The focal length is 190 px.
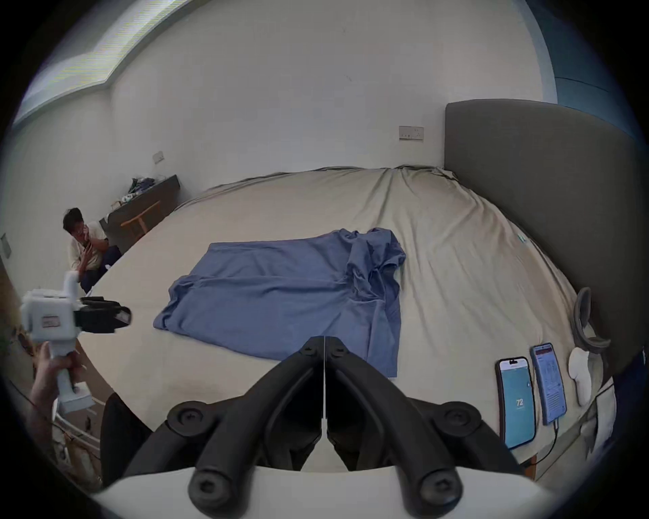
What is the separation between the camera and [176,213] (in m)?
1.079

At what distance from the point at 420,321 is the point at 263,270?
0.367 m

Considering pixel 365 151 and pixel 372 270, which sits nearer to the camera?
pixel 372 270

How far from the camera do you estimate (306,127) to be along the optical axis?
110.3cm

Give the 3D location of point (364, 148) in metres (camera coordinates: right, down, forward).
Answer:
(0.272, -0.763, 1.156)

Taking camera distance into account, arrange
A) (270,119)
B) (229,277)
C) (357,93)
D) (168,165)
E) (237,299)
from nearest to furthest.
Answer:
(237,299)
(229,277)
(357,93)
(270,119)
(168,165)

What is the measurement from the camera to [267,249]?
0.533 metres

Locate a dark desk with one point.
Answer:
(147, 204)

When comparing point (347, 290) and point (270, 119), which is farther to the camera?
point (270, 119)

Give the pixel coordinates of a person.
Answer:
[87, 245]

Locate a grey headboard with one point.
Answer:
(526, 193)

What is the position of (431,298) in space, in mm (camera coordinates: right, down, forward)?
(211, 75, 339)

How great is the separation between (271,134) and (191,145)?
76.6cm

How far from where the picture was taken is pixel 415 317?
0.313 metres

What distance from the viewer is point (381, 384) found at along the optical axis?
64 mm

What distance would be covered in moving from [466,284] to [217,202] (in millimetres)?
1235

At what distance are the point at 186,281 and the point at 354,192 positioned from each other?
74.0 cm

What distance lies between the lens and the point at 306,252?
49.4 cm

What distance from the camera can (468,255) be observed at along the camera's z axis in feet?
1.364

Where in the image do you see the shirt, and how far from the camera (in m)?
(281, 295), 0.385 m

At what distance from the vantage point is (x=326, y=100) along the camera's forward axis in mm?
972
